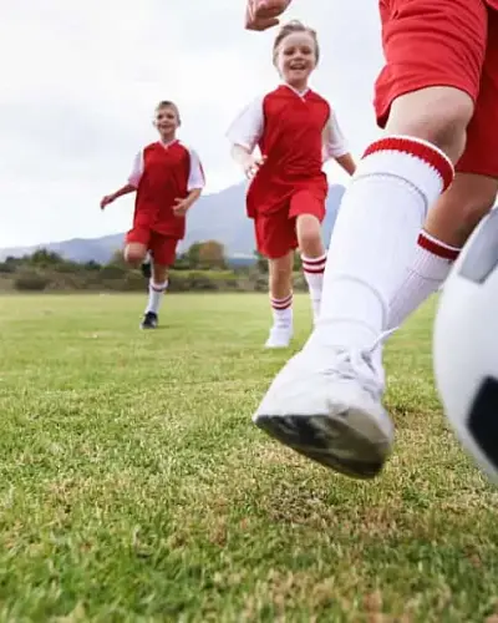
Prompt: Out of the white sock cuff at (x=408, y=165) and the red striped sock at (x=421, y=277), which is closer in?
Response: The white sock cuff is closer to the camera.

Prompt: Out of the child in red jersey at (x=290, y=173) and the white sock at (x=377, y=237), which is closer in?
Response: The white sock is closer to the camera.

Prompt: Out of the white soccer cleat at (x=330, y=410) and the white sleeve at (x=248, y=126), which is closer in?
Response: The white soccer cleat is closer to the camera.

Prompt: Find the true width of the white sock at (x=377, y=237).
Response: I'd say 9.2 centimetres.

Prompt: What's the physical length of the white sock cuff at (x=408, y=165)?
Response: It's about 10.6 centimetres long.

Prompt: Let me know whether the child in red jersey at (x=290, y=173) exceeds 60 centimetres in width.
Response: no

